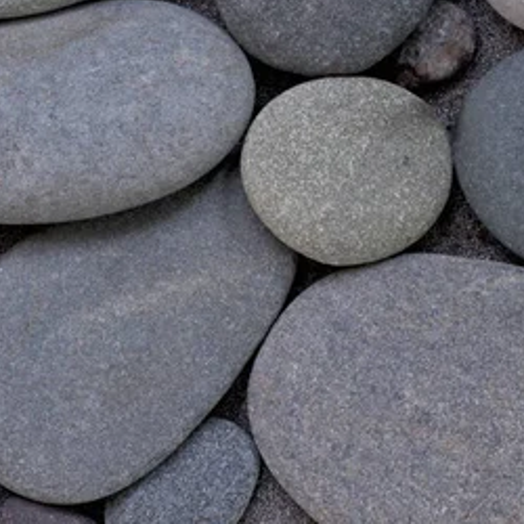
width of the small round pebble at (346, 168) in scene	42 millimetres.
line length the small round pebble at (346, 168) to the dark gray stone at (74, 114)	55 millimetres.
